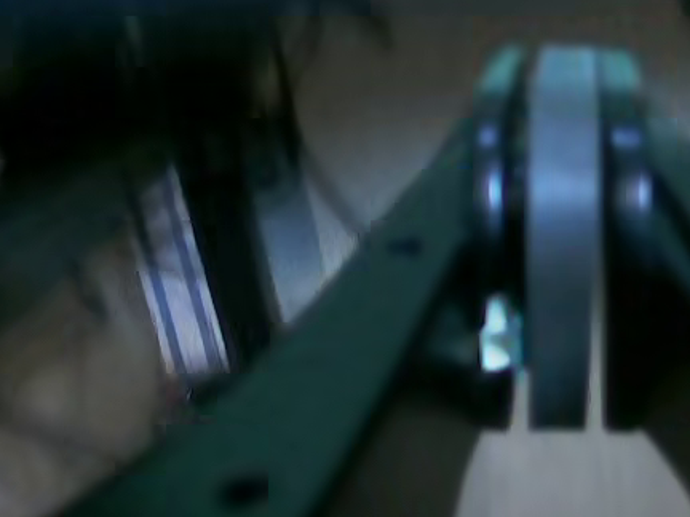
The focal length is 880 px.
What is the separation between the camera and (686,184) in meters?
0.09

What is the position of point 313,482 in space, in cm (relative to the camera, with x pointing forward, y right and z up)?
(6.2, -0.1, -1.5)

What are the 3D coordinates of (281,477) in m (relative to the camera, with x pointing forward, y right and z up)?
(0.063, -0.004, -0.015)

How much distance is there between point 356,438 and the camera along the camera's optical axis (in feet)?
0.21

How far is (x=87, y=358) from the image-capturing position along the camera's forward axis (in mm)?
933

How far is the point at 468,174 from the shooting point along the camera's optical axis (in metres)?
0.09

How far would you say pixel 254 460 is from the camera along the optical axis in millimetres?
65

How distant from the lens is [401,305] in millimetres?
79

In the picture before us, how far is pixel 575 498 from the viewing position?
1023mm

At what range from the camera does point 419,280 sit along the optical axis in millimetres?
81

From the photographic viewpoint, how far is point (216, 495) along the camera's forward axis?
63mm

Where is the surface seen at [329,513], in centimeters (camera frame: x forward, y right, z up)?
(6.1, 0.0, -1.6)
